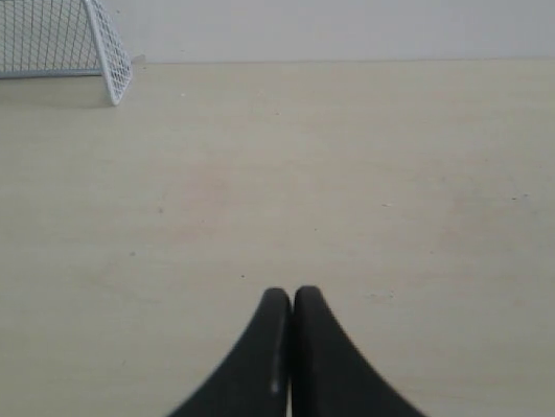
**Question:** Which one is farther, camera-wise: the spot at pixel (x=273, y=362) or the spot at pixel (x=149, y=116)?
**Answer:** the spot at pixel (x=149, y=116)

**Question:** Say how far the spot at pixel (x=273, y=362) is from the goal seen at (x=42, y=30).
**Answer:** roughly 649 mm

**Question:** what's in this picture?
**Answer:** A mostly empty, pale wooden-looking surface with dark gripper fingers at the bottom and part of a small white-framed net goal in the top left corner.

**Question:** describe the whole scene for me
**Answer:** The camera looks down at a light tan surface that's mostly bare, with a few small dark specks and a faint reddish patch. Two dark gripper fingers point up from the bottom edge, close together. A white-framed goal with netting is partly visible at the top left, and a plain pale grey area runs along the top beyond the surface's edge.

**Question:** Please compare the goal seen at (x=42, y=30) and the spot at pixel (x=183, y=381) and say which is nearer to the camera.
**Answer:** the spot at pixel (x=183, y=381)

